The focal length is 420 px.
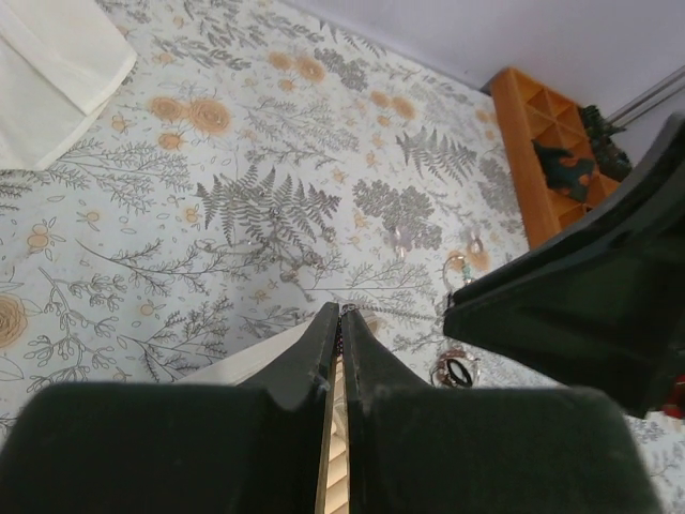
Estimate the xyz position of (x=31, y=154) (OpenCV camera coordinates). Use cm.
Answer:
(-24.8, -8.6, 32.6)

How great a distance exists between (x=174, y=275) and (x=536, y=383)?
16.98 inches

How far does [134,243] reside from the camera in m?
0.34

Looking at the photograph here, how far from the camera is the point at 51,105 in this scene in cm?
34.7

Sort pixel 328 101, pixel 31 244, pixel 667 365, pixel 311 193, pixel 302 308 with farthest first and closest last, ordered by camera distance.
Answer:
pixel 328 101 → pixel 311 193 → pixel 302 308 → pixel 31 244 → pixel 667 365

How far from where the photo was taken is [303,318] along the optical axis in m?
0.39

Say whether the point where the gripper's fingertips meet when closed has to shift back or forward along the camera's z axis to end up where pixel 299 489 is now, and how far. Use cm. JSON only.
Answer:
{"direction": "back", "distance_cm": 8.7}

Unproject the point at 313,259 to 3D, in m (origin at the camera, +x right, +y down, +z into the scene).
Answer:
(-0.032, -0.003, 0.421)

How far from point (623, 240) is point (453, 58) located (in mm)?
665

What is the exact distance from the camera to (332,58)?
1.854 ft

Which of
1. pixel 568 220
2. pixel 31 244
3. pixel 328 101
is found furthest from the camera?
pixel 568 220

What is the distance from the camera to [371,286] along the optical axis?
1.457 feet

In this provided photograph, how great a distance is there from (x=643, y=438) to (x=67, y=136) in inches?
30.06

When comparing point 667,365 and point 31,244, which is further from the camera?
point 31,244

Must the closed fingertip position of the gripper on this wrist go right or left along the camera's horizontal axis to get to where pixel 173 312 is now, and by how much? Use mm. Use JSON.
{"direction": "left", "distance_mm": 136}

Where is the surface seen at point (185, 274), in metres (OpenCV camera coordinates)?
(-0.136, 0.010, 0.354)

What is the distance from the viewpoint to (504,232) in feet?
1.95

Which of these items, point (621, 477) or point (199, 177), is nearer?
point (621, 477)

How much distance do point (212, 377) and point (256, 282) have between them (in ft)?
0.54

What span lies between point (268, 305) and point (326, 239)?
0.334 feet

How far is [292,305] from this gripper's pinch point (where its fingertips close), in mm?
247

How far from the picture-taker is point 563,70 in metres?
0.74

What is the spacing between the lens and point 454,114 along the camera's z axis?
65.6 cm

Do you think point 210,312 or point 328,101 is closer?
point 210,312

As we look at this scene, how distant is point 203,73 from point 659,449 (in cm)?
76.0

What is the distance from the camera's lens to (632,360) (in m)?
0.15

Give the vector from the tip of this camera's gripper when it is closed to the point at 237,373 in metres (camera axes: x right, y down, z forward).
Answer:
(-0.055, 0.042, 0.078)
